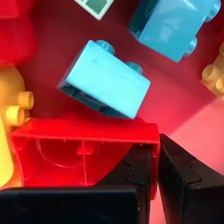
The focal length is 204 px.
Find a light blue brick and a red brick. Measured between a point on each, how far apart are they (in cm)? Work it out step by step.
Light blue brick: at (104, 79), depth ≈ 8.0 cm
Red brick: at (82, 152), depth ≈ 8.7 cm
Gap in the image plane ≈ 3.2 cm
Depth gap = 8.7 - 8.0 = 0.7 cm
Distance = sqrt(gap in the image plane^2 + depth gap^2) = sqrt(3.2^2 + 0.7^2) = 3.3 cm
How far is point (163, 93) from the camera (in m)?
0.124
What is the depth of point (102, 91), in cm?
8.0
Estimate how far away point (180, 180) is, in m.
0.064
